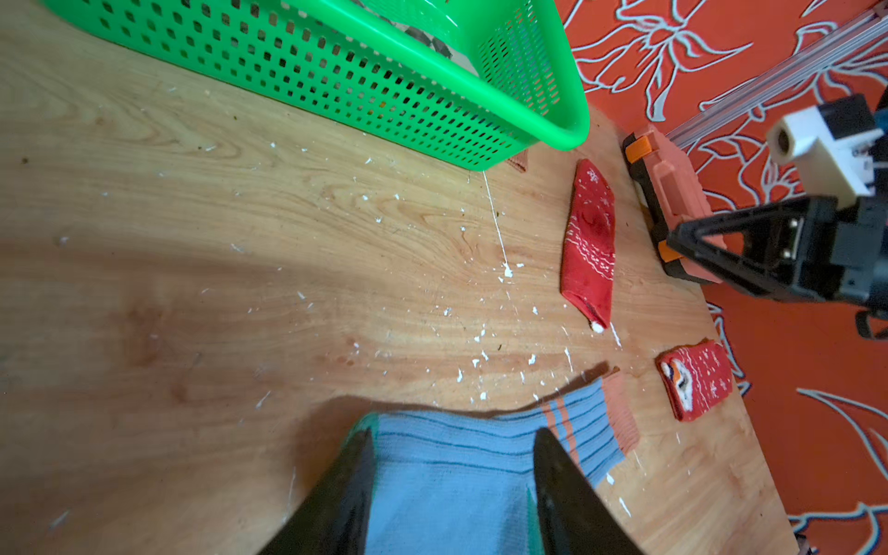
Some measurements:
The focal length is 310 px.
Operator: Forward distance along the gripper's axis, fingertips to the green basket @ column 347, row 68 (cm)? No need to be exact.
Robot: Roughly 14 cm
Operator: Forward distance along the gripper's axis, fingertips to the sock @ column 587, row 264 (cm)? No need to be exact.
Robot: Roughly 26 cm
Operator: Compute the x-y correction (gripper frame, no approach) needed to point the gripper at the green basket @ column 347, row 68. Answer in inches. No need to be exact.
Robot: 2 in left; 4 in up
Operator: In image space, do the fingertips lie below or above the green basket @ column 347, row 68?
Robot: Below
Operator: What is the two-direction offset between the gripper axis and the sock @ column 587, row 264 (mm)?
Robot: 159 mm right; 71 mm down
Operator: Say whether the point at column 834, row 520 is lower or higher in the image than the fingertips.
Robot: Lower
